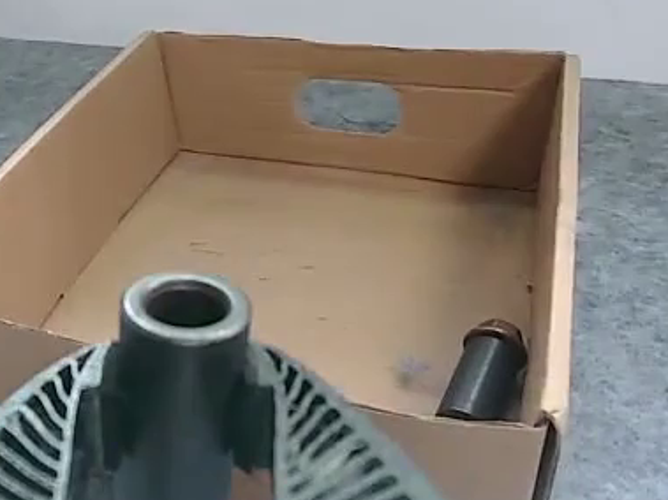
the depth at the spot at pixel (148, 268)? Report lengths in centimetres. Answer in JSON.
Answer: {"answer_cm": 33}
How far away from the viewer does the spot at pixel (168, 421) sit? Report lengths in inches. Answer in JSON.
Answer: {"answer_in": 4}
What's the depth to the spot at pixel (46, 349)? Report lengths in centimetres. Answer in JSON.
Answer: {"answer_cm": 22}
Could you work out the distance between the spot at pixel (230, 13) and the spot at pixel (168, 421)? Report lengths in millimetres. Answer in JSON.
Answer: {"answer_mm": 411}
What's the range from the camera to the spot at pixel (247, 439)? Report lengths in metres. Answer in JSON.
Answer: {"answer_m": 0.12}
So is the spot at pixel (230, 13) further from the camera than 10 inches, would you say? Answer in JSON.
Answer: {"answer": true}
